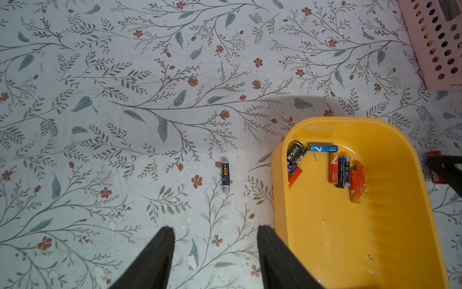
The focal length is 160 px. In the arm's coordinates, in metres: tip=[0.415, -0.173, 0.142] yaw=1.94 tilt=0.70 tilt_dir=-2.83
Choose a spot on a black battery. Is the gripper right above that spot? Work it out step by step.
Black battery: pixel (225, 177)
Going straight down, the gripper lands at: (215, 204)
Error right in the image ~ 0.014 m
Error up in the image ~ 0.035 m
Image right, in the arm's axes = (cos(yaw), sin(yaw)) = (cos(1.94), sin(1.94)) = (-0.361, 0.933)
Image up, in the arm's axes = (-sin(yaw), cos(yaw)) = (-0.933, -0.361)
Move = error right * image right + error up * image up = 0.014 * (-0.361, 0.933) + 0.035 * (-0.933, -0.361) = (-0.038, 0.000) m
Target = tip + move = (0.415, -0.173) + (-0.038, 0.000) = (0.377, -0.173) m
Distance to move = sqrt((-0.038)**2 + 0.000**2) = 0.038 m
Lined up (within 0.02 m)? 0.038 >= 0.02, so no
